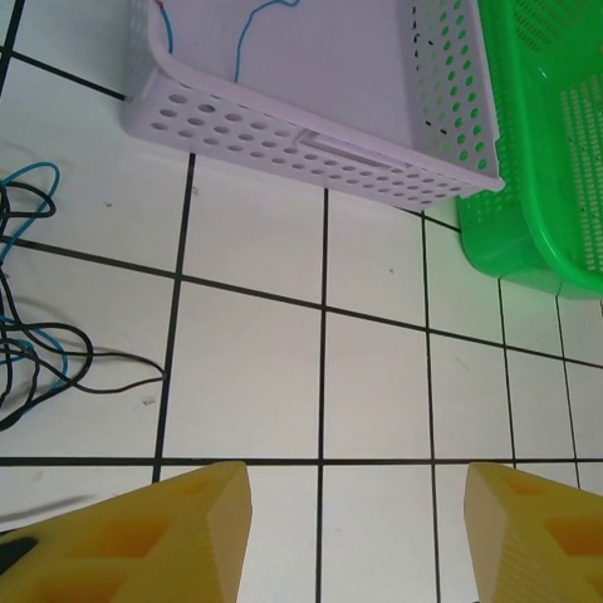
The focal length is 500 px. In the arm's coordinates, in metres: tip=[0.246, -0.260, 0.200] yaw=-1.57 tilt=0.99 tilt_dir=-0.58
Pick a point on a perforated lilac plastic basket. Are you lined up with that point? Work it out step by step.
Perforated lilac plastic basket: pixel (362, 97)
Where the gripper would land if lowered vertically: (100, 472)
Error right in the picture ≈ 0.155 m
Error up in the picture ≈ 0.292 m
Picture right, in the arm's axes = (cos(yaw), sin(yaw)) = (cos(-1.57), sin(-1.57)) = (0.001, -1.000)
Picture up, in the arm's axes = (-sin(yaw), cos(yaw)) = (1.000, 0.001)
Move = error right × picture right + error up × picture up = 0.155 × (0.001, -1.000) + 0.292 × (1.000, 0.001) = (0.292, -0.155) m
Target = tip + move = (0.246, -0.260) + (0.292, -0.155) = (0.538, -0.415) m
Length of the move = √(0.292² + (-0.155)²) = 0.331 m
Lined up (within 0.02 m)? 0.331 ≥ 0.02, so no
